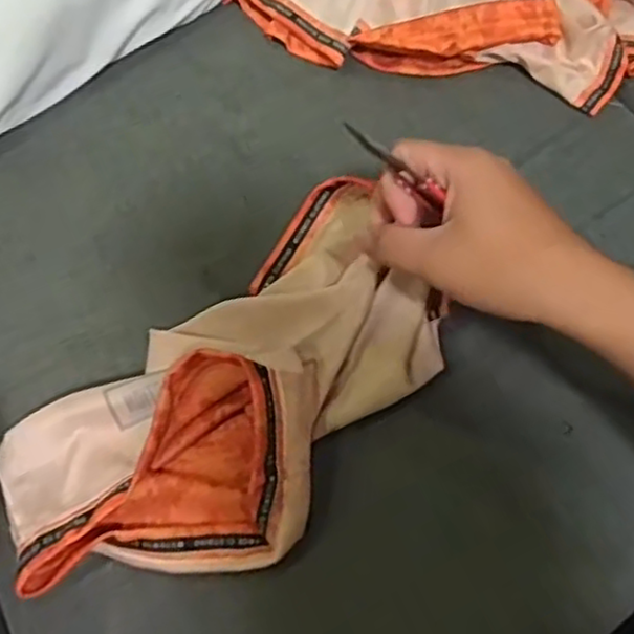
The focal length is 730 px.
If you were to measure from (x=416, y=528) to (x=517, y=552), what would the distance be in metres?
0.06

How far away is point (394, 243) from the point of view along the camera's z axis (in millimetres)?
369

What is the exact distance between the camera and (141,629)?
0.42m

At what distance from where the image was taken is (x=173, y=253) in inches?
20.33

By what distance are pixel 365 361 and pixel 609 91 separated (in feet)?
0.96

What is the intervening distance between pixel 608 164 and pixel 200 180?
11.77 inches

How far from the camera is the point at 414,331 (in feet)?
1.43

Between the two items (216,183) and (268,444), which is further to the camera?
(216,183)

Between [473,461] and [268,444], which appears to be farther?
[473,461]

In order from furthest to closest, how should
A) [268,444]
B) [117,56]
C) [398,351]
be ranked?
[117,56], [398,351], [268,444]

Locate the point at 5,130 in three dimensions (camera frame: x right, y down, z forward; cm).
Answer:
(-22.8, -14.0, 55.8)

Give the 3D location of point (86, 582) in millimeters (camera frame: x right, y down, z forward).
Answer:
(-124, 144, 437)

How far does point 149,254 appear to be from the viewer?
1.698 ft

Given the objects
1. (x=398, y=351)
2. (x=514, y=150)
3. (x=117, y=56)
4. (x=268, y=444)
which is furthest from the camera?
(x=117, y=56)

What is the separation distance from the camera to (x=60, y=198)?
540 millimetres

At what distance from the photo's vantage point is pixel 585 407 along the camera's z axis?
0.44m

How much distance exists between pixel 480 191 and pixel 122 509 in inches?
10.23

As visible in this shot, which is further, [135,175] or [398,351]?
[135,175]

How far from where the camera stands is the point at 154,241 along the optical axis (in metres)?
0.52

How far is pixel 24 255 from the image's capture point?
525 mm

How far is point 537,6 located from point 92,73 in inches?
13.80

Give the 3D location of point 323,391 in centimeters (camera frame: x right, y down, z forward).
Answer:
(0.5, 4.2, 43.8)

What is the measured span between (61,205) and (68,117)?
0.273 ft
